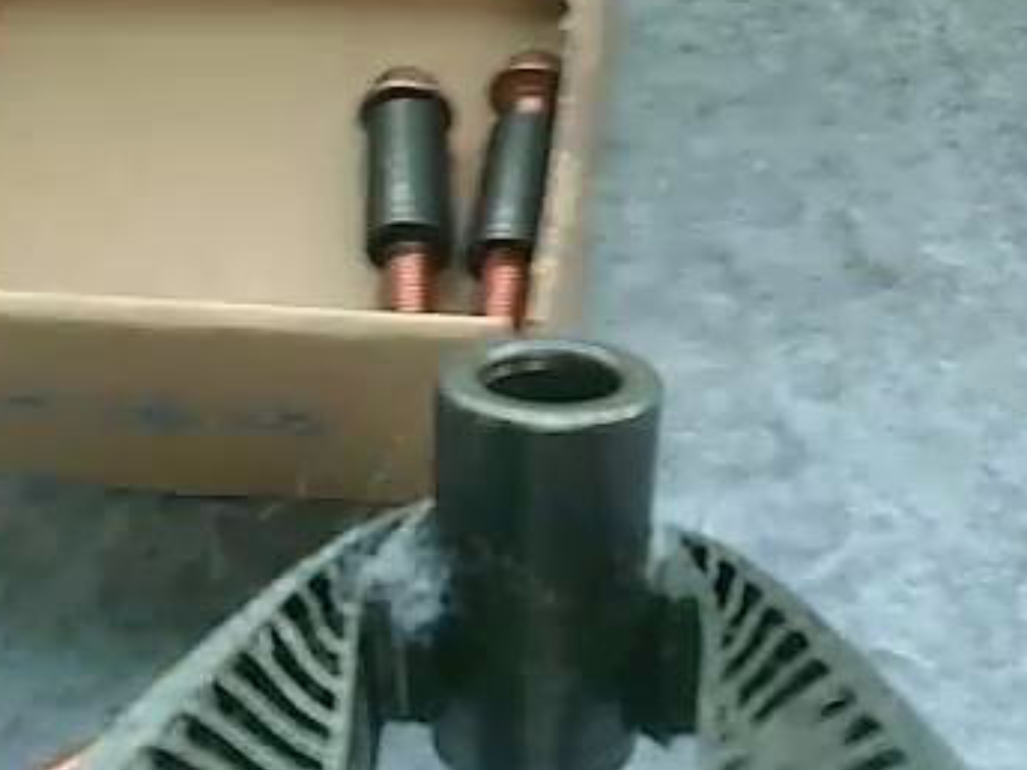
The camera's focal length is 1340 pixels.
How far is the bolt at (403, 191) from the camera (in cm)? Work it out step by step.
Actual size ≈ 1.7 cm
Edges: (364, 192), (448, 190)
Size in the image = √((448 − 364)² + (192 − 190)²) = 84 px
Distance = focal length × actual size / size in the image = 1340 × 1.7 / 84 = 27.1 cm
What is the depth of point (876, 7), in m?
0.31
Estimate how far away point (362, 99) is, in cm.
27.6
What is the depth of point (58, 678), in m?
0.22
